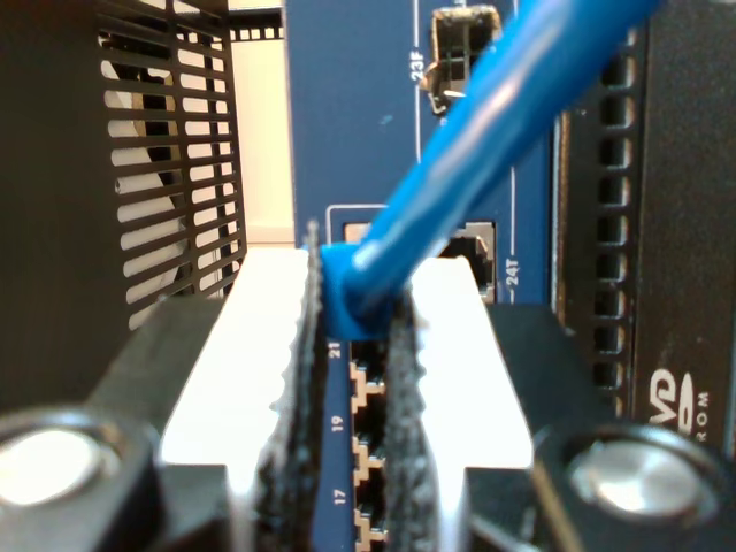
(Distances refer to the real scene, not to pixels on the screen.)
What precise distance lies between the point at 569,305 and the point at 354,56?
2.03 inches

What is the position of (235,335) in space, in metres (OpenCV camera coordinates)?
(-0.017, 0.007, 0.084)

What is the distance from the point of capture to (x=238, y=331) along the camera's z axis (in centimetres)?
8.5

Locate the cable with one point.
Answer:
(484, 151)

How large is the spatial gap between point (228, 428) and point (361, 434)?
0.201 feet

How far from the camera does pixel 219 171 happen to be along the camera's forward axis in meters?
0.502

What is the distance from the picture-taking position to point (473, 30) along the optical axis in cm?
10.9

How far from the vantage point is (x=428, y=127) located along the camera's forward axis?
11.3 cm

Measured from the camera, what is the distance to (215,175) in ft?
1.620

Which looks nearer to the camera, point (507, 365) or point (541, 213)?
point (507, 365)

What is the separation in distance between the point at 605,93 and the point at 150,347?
6.9 centimetres

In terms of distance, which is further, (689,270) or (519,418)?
(689,270)

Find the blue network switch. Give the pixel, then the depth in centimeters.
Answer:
[345, 116], 11.5 centimeters

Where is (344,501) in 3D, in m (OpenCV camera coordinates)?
(-0.006, 0.042, 0.130)

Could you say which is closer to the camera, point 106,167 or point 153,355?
point 153,355

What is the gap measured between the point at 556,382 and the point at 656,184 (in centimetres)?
3.9

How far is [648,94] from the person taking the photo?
0.098m

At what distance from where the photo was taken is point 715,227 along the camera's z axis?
99mm

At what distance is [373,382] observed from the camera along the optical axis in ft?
0.405
